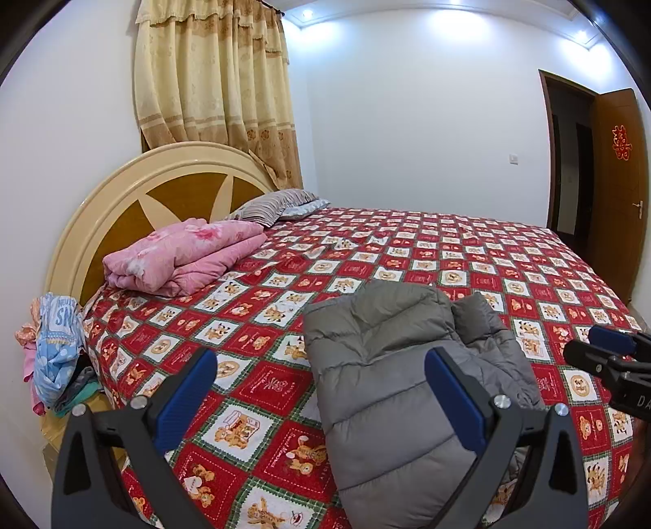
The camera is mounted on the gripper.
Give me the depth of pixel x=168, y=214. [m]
about 1.064 meters
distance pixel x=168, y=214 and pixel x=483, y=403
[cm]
about 133.3 centimeters
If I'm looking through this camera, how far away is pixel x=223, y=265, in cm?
about 76.3 centimeters
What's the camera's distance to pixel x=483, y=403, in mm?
about 64 millimeters
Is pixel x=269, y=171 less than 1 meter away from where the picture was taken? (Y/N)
N
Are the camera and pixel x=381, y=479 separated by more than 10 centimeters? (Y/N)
Y
